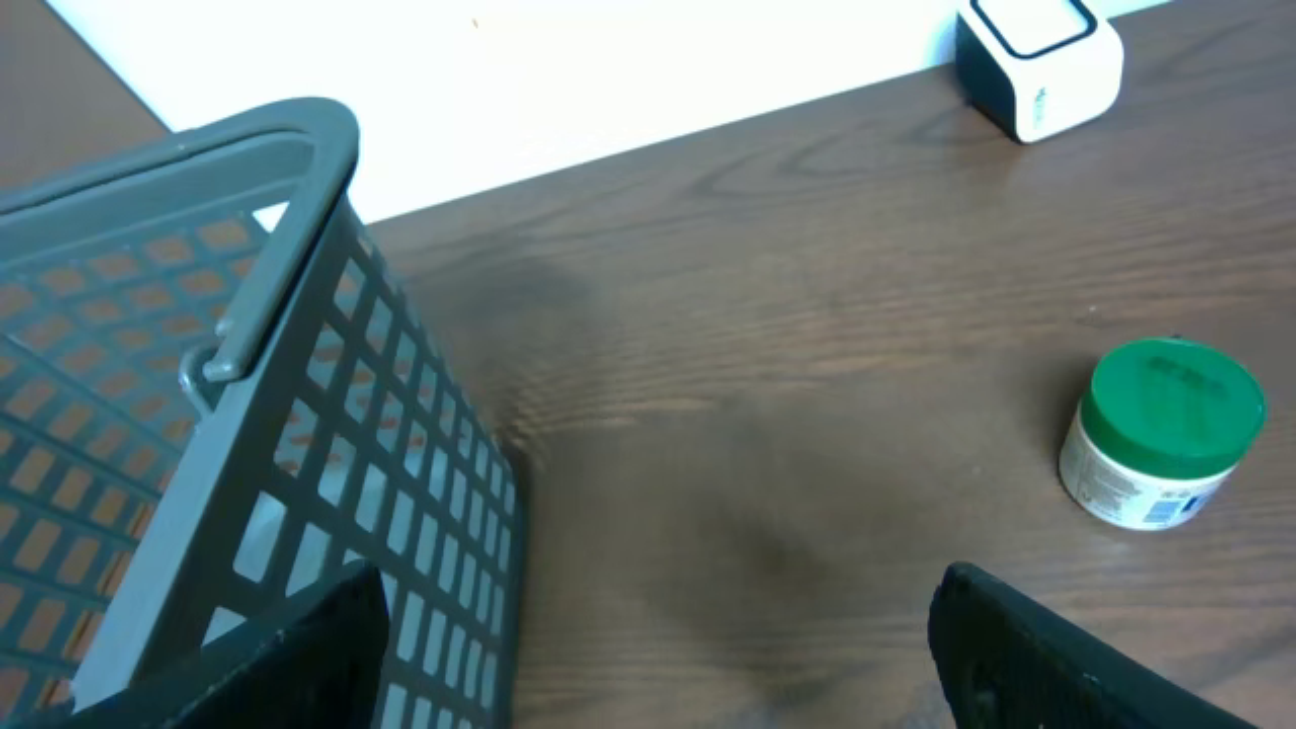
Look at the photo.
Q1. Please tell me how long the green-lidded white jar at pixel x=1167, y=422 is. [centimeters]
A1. 9.9 cm

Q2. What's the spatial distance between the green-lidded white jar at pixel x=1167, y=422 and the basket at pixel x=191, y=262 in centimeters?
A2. 48.9 cm

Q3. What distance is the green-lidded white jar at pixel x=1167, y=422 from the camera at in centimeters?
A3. 29.4 cm

